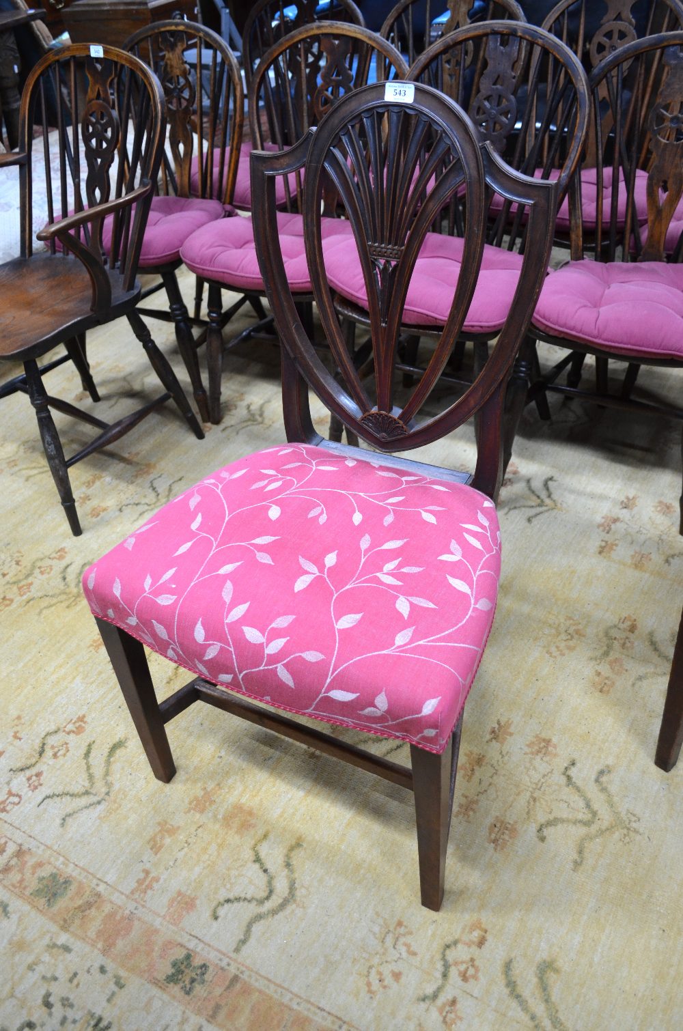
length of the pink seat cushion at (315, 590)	1.6 feet.
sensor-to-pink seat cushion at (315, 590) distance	4.0 feet.
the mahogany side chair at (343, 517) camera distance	4.3 feet.
